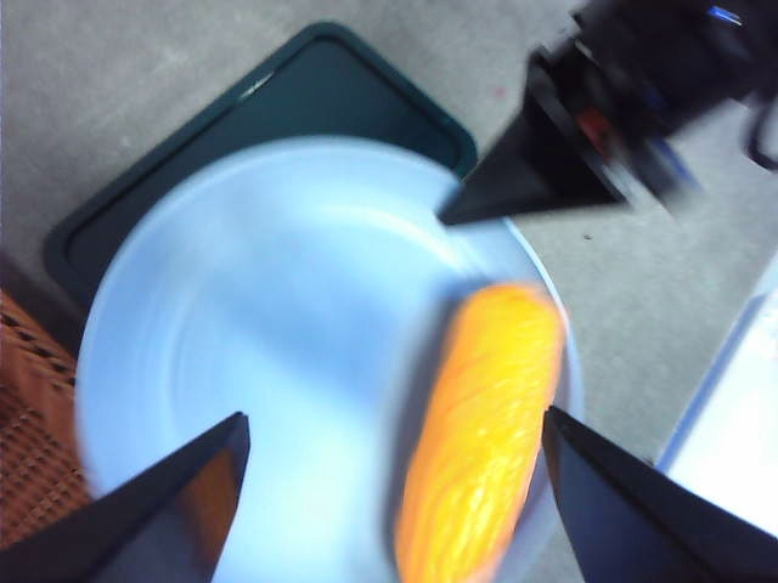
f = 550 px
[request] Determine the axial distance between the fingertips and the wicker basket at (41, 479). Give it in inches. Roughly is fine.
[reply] 6 inches ahead.
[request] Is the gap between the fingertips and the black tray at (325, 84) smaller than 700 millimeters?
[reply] Yes
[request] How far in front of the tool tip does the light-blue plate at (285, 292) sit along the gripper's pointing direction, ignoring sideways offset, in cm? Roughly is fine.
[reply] 13 centimeters forward.
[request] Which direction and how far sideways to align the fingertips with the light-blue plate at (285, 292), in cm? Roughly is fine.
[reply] 5 centimeters left or so.
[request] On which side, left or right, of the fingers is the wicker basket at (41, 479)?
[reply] Left for the wicker basket at (41, 479).
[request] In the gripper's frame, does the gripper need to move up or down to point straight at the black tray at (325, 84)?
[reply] To aim directly at the black tray at (325, 84), the end effector must shift, in its own frame, up.
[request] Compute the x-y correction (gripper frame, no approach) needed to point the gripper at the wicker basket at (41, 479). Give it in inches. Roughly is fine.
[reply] It's 8 inches left and 5 inches down in the gripper's frame.
